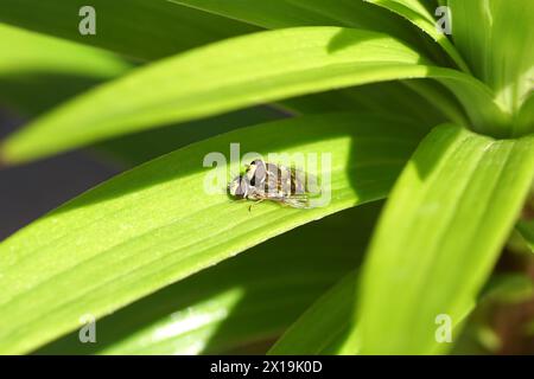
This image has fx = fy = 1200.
Operator: what length is the mating hoverfly pair
Measure in centimeters. Number only.
Robot: 1.1
